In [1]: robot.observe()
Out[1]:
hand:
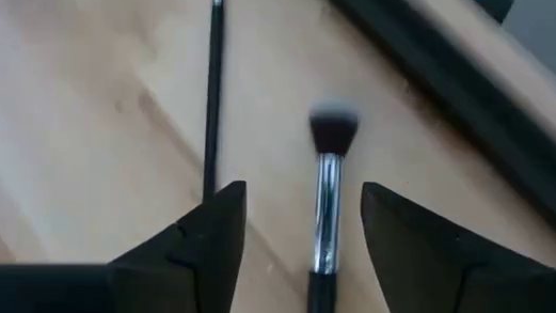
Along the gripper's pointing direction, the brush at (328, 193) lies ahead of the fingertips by 2 inches.
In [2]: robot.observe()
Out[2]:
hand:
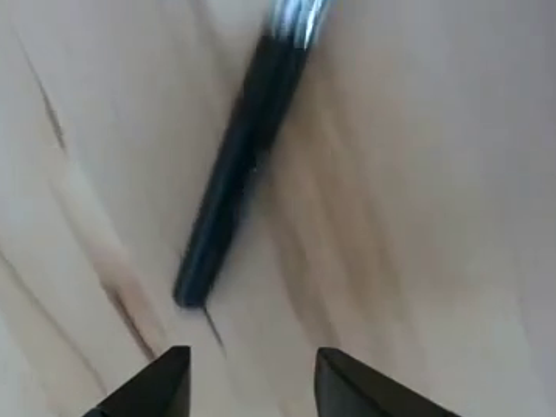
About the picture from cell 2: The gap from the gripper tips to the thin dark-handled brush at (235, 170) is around 2 inches.
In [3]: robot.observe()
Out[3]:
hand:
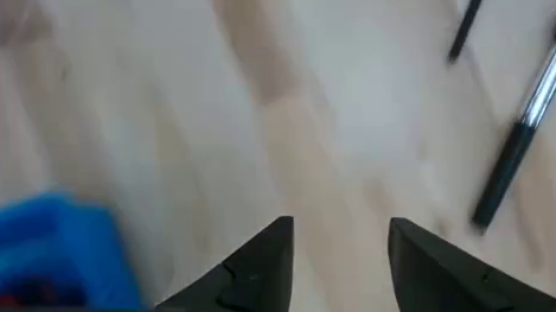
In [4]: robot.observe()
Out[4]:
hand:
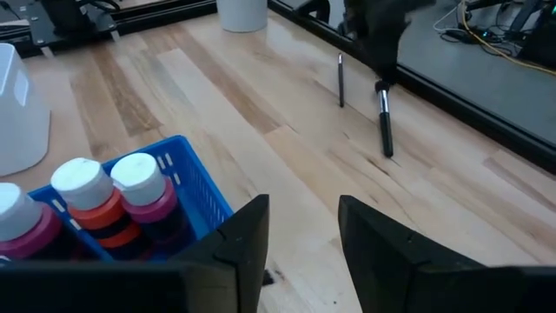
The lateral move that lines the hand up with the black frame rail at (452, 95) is 9 inches to the right.
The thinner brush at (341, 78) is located 14 inches from the end effector's fingertips.
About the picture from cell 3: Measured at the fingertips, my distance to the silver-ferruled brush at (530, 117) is 7 inches.
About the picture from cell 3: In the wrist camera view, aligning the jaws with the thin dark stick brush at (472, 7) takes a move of 3 inches to the right and 3 inches up.
